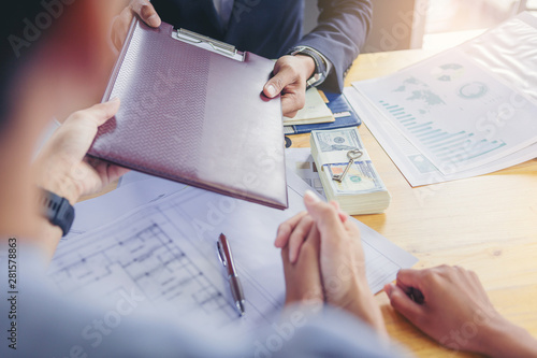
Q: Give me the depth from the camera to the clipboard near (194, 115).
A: The camera is 694 mm from the clipboard near (194, 115).
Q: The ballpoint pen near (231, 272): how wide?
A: It measures about 9 mm.
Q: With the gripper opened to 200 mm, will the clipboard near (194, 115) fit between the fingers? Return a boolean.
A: false
